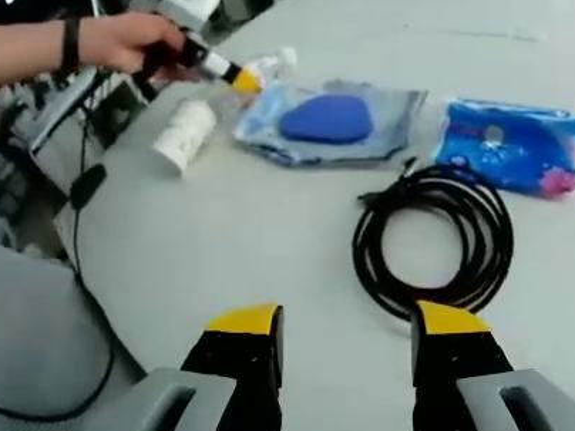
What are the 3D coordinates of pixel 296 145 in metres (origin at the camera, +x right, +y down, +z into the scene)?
(0.009, -0.072, 0.307)

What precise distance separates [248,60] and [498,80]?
17.92 inches

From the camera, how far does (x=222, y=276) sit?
25.2 cm

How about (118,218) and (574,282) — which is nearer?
(574,282)

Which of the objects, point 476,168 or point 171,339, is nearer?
point 476,168

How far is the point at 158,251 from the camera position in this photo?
0.30 metres

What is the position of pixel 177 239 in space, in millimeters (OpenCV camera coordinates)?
(-116, 28, 302)

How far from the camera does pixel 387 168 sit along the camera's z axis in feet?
0.81

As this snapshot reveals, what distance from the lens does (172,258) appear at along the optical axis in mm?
289

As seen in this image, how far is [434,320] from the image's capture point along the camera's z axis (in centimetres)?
8.7

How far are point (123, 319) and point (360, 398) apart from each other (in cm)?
24.1

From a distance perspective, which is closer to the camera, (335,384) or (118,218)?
(335,384)

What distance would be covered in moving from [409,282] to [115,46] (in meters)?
0.37

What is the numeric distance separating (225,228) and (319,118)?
0.494 ft

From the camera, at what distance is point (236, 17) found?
138.62 inches

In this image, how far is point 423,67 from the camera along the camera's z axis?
31.5 centimetres

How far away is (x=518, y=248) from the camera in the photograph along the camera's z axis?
0.16 meters

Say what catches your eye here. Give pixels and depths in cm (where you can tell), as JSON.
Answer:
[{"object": "bottle", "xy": [271, 63], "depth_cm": 38.0}, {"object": "coiled black cable", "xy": [434, 239]}, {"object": "mouse bag", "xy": [326, 120], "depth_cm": 30.3}, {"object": "black cord", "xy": [77, 235]}, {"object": "blue packet", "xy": [513, 144], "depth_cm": 19.4}, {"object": "white cylindrical container", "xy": [184, 134], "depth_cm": 32.7}]
